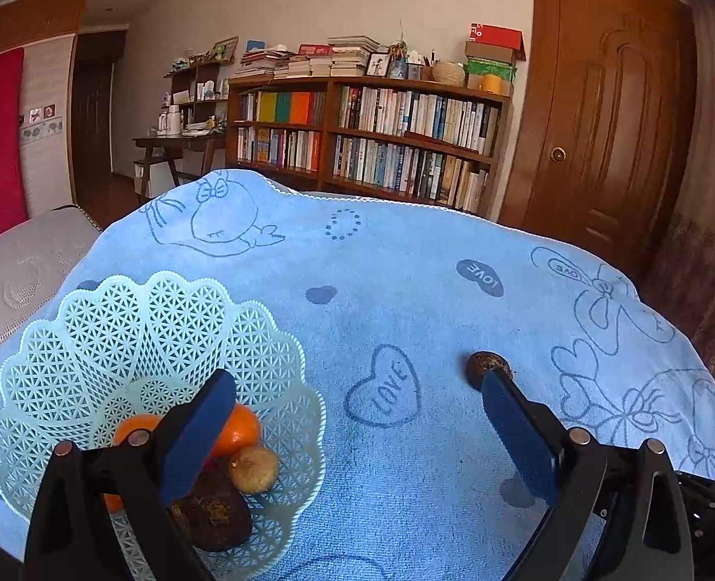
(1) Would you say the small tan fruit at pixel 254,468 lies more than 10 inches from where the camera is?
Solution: No
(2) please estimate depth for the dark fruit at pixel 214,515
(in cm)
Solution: 10.2
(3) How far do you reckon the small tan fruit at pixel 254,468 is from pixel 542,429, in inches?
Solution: 5.2
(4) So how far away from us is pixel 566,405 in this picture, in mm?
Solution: 224
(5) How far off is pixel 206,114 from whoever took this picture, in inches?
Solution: 78.5
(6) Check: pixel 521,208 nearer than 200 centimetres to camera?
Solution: Yes
